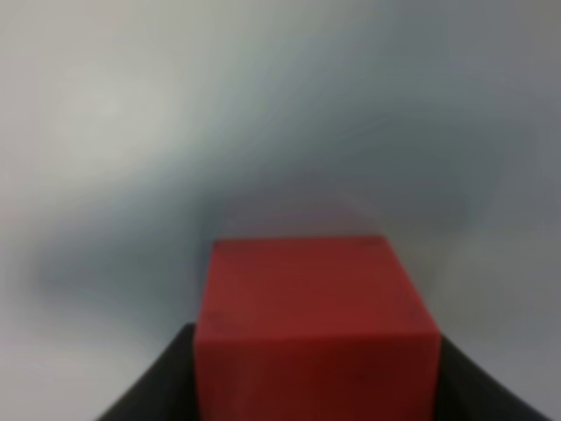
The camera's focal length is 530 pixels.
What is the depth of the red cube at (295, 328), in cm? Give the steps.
Physical span ≈ 4.7 cm
Edges: (196, 328), (436, 328)
Apparent span = 436 - 196 = 240 px
Depth = focal length × physical span / apparent span = 530 × 4.7 / 240 = 10.4 cm
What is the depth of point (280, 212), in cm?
13.6
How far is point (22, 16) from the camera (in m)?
0.12
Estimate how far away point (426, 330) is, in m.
0.10
